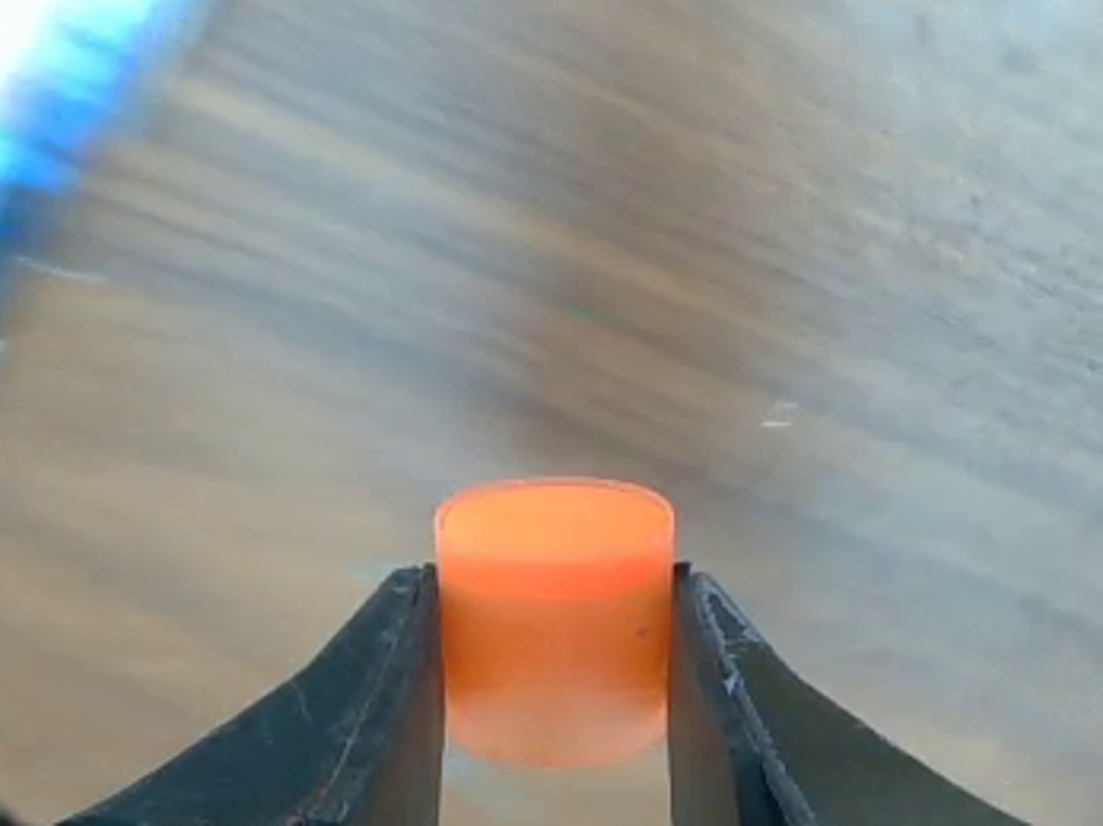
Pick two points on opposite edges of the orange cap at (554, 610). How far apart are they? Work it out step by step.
Actual size ≈ 3.2 cm
Endpoints: (554, 481), (554, 764)
Apparent size = 764 - 481 = 283 px
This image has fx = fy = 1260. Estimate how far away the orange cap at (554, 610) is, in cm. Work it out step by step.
Distance from the camera = focal length × actual size / apparent size = 1260 × 3.2 / 283 = 14.2 cm
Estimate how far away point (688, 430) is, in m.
0.201
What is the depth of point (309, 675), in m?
0.106
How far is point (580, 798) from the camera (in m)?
0.228
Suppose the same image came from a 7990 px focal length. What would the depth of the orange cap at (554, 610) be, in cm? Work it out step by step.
Distance from the camera = focal length × actual size / apparent size = 7990 × 3.2 / 283 = 90.3 cm
